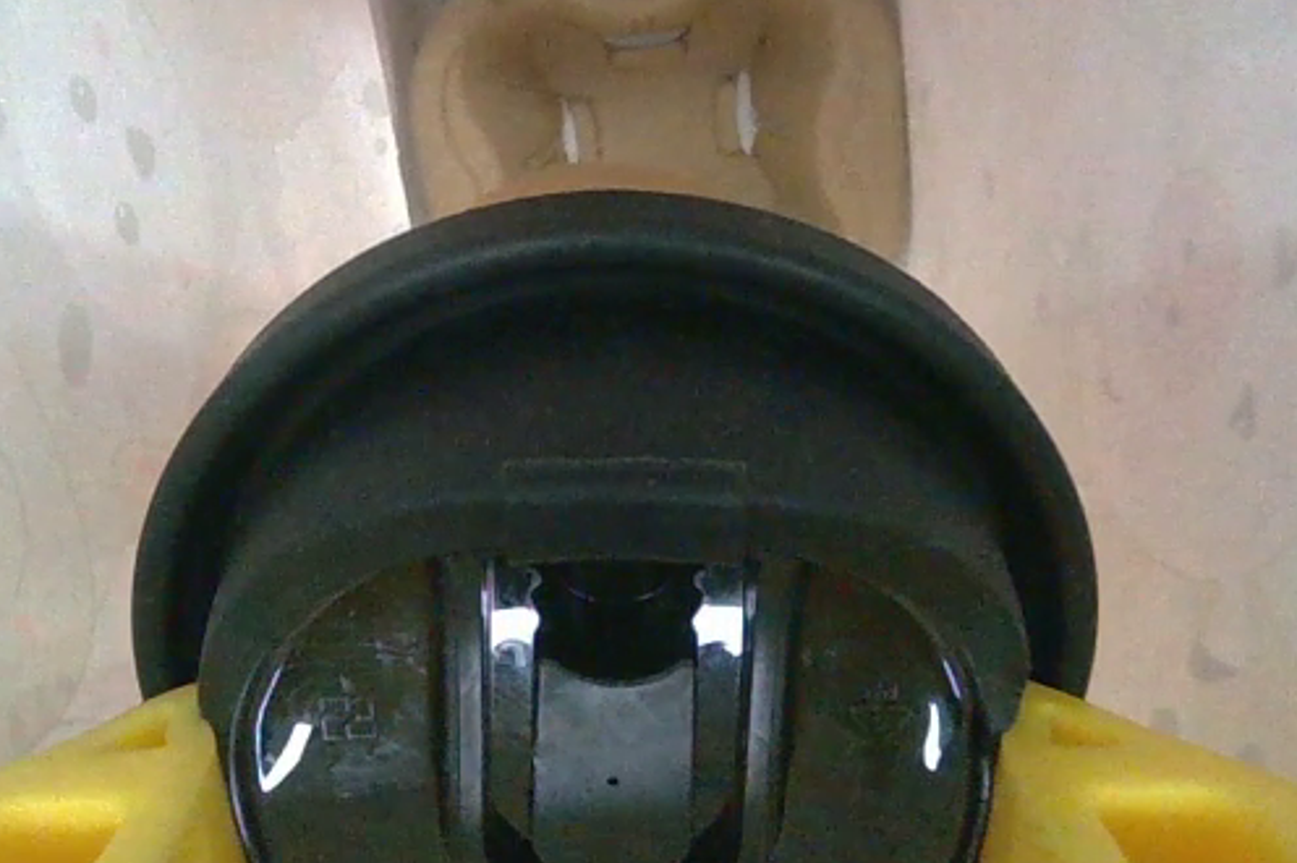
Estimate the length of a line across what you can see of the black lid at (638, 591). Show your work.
Actual size ≈ 8.3 cm
Opposite edges: (137, 591), (1091, 591)
Size in the image = 1091 - 137 = 954 px
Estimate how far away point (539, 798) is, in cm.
7.9
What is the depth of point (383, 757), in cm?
7.8
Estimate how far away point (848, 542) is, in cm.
6.8
